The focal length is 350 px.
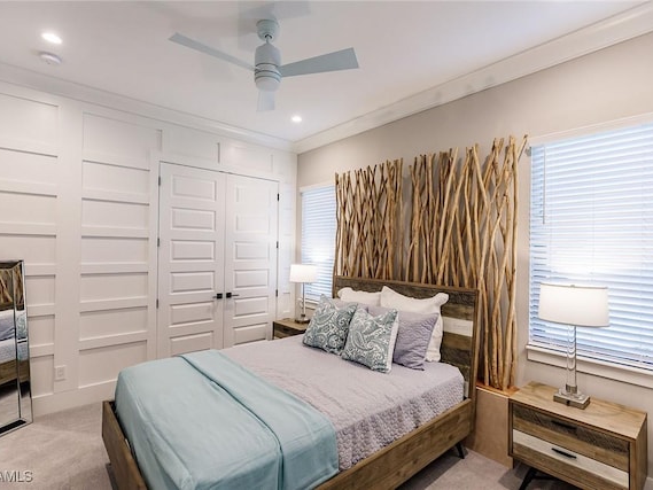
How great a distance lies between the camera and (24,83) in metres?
2.86

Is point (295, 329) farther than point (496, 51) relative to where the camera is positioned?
Yes

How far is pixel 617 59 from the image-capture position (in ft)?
7.31

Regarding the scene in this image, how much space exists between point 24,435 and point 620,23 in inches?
198

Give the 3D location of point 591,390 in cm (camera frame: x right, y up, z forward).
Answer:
(173, -95, 230)

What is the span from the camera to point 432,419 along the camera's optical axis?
2.26m

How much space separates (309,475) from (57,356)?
2.74 meters

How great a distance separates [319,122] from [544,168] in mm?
2321

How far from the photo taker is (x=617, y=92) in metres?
2.22

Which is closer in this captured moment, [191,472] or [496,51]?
[191,472]

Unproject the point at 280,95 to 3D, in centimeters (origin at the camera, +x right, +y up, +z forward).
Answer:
(-43, 139, 324)

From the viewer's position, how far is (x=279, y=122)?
393 centimetres

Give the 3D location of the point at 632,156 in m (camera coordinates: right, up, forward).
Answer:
(1.88, 0.54, 2.17)

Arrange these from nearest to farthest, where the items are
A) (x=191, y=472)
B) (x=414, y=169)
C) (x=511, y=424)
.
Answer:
1. (x=191, y=472)
2. (x=511, y=424)
3. (x=414, y=169)

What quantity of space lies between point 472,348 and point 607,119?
1764 mm

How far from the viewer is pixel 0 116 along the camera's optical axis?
9.14 ft

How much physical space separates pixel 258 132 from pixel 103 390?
322 cm

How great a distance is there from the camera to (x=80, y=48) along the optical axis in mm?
2499

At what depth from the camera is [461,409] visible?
247 cm

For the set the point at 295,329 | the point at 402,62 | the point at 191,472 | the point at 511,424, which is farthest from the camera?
the point at 295,329

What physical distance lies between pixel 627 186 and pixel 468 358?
152 centimetres

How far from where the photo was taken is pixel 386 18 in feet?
7.10

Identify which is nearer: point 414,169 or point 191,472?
point 191,472
